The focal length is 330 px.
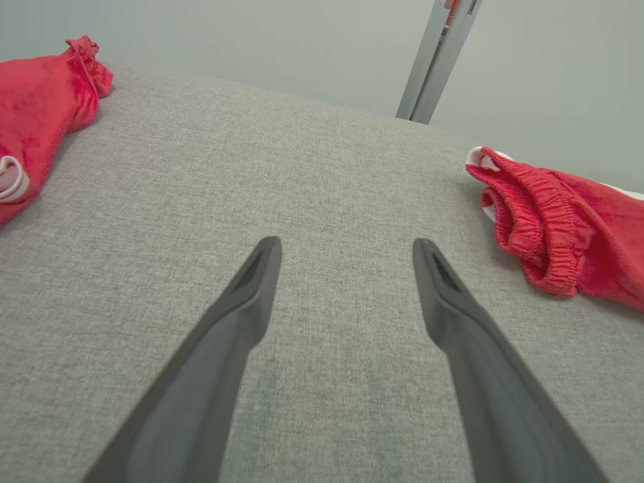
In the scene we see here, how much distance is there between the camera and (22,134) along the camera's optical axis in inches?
7.93

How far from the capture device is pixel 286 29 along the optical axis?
22.97 inches

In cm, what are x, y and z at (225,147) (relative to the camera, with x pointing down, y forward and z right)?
(-7.1, 24.9, -7.3)

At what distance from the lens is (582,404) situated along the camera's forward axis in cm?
15.9

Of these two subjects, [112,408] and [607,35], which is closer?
[112,408]

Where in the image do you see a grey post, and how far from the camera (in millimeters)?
[438,61], 612 millimeters

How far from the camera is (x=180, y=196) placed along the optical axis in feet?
0.670

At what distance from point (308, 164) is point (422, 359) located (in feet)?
0.533

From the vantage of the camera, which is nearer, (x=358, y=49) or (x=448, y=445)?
(x=448, y=445)

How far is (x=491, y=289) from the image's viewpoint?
19.8cm

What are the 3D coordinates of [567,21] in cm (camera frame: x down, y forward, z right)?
(-39.9, 54.5, 44.4)

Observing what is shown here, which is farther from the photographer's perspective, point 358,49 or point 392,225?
point 358,49

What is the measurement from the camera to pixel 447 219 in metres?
0.237

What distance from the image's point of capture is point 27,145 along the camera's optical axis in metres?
0.194

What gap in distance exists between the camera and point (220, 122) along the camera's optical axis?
277 mm

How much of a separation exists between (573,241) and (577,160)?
0.739 metres

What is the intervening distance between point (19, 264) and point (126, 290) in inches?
2.09

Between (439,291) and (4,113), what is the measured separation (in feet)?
1.002
